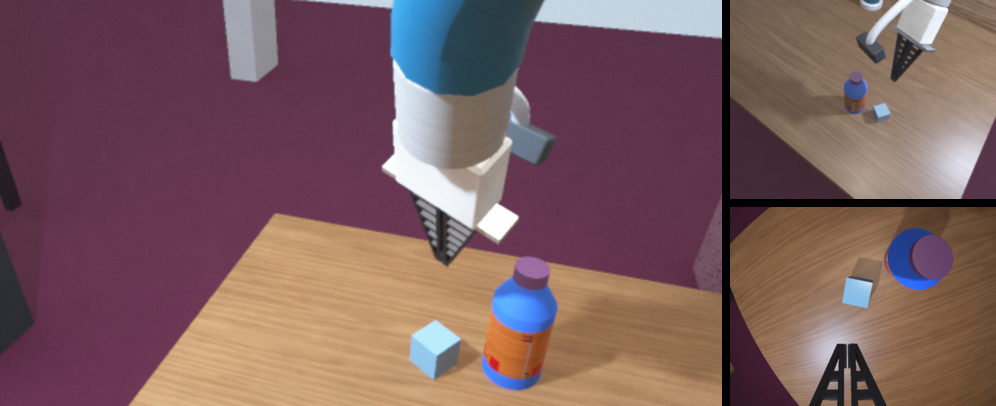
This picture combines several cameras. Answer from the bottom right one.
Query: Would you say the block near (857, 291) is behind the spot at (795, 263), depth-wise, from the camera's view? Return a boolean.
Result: false
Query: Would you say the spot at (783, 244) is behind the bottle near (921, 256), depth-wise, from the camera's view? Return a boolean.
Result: true
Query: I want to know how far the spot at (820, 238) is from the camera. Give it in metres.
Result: It's roughly 0.213 metres from the lens.
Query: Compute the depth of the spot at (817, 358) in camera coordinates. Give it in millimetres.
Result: About 270 millimetres.
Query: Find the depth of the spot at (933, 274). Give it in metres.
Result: 0.096 metres from the camera.
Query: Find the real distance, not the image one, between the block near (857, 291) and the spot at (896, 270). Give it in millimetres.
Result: Around 78 millimetres.
